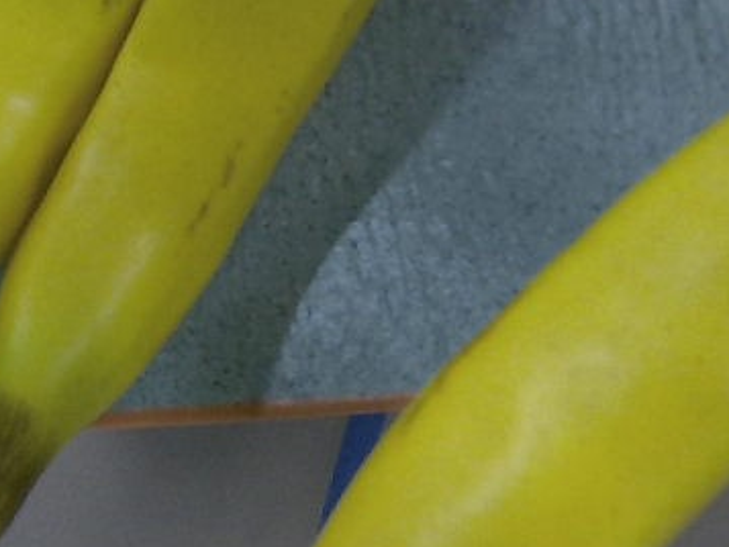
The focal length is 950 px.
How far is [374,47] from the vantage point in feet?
0.601

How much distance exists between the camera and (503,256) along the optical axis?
0.615 ft

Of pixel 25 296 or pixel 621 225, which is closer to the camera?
pixel 621 225

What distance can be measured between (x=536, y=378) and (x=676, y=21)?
0.281 feet

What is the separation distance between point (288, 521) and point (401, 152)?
151 millimetres

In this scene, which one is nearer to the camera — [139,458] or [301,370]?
[301,370]

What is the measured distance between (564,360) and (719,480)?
0.022m

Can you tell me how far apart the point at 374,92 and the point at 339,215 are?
0.085ft

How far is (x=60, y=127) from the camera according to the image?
0.172m

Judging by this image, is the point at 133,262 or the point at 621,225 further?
the point at 133,262

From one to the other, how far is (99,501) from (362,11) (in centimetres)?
20.3

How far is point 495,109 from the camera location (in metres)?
0.182

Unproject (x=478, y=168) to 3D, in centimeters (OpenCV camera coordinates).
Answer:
(2.2, -2.0, 18.6)

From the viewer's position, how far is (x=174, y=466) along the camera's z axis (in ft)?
0.969

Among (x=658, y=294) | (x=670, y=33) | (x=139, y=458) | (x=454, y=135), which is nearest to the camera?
(x=658, y=294)

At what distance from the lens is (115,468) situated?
300mm

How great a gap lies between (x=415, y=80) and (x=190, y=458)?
0.158 m

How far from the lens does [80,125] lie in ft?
0.574

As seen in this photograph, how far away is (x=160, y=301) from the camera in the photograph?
0.175 metres

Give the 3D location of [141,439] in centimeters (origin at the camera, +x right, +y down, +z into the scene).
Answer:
(-7.0, 5.2, 29.3)

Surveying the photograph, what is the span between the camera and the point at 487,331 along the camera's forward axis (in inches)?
4.54

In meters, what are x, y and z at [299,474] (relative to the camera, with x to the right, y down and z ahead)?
(-0.020, 0.062, 0.288)

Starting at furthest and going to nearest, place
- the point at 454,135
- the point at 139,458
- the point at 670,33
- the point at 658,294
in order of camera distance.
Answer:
1. the point at 139,458
2. the point at 454,135
3. the point at 670,33
4. the point at 658,294
